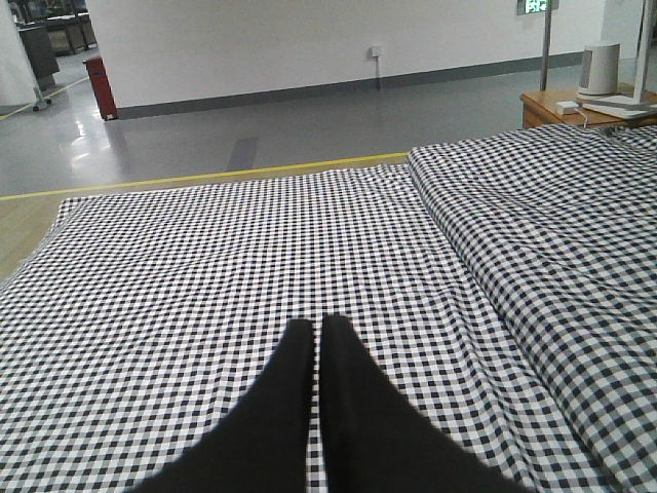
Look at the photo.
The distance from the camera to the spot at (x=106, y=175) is 328.1 cm.
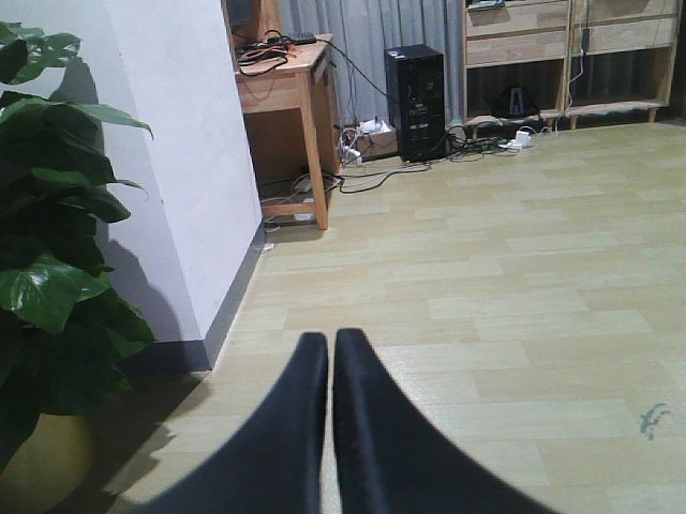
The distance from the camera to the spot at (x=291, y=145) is 302.1 cm.
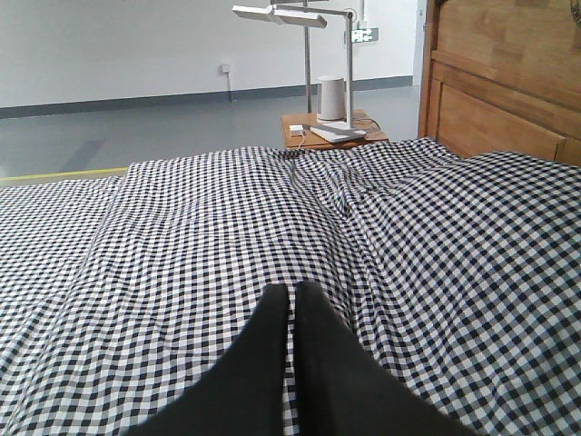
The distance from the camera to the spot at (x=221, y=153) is 139.2 cm.
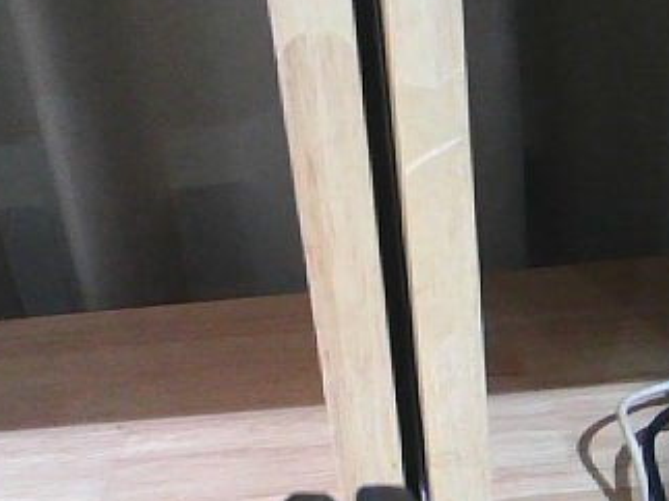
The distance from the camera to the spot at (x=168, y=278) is 68.5 cm.
